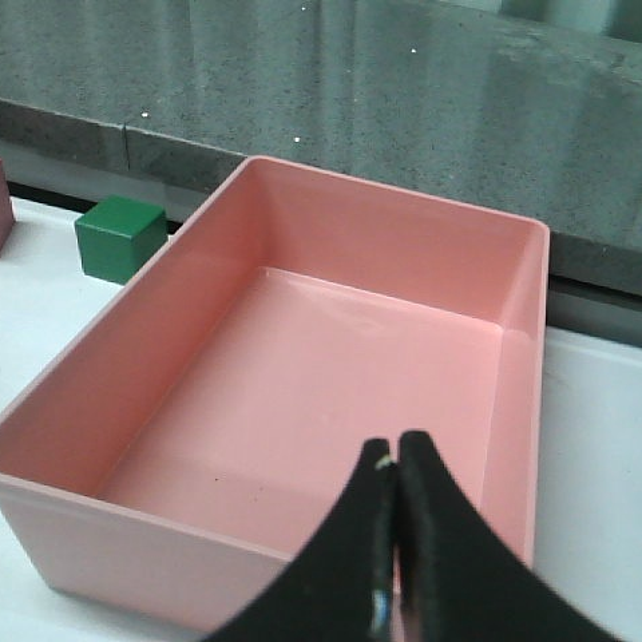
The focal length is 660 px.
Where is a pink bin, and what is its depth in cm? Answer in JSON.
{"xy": [327, 310], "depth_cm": 52.6}
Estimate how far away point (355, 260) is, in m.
0.538
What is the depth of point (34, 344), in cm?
46.1
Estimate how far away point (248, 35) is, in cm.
74.5
